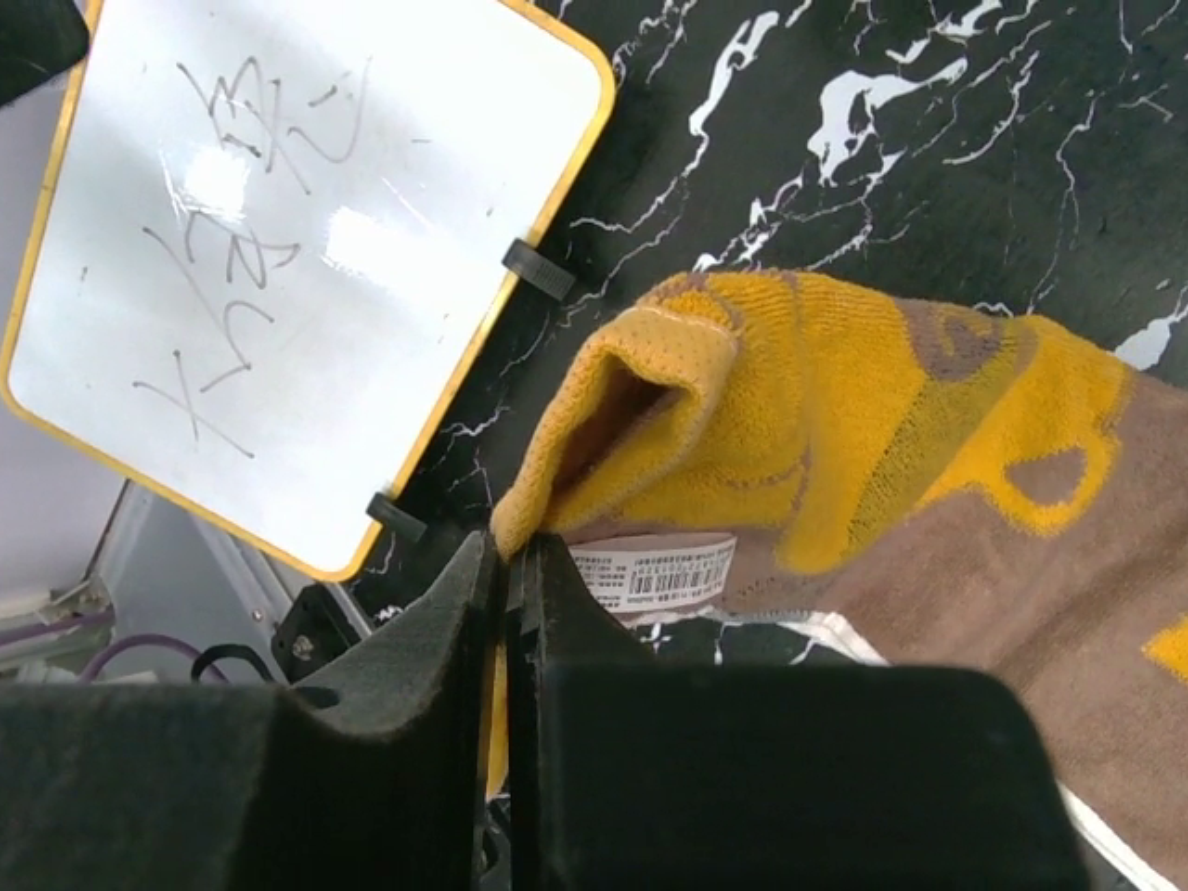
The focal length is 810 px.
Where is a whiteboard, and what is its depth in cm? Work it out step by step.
Location: (314, 153)
Edge pixels: (69, 97), (488, 328)
Size in pixels = √((488 − 69)² + (328 − 97)²) = 478 px
True size ≈ 20.8 cm
Distance from the camera = focal length × true size / size in pixels = 810 × 20.8 / 478 = 35.2 cm
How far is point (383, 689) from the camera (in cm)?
7.4
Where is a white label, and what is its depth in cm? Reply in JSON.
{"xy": [643, 580], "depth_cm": 17.1}
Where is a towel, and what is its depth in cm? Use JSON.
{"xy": [988, 502], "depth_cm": 25.4}
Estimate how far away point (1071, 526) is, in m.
0.249
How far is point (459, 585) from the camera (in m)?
0.111
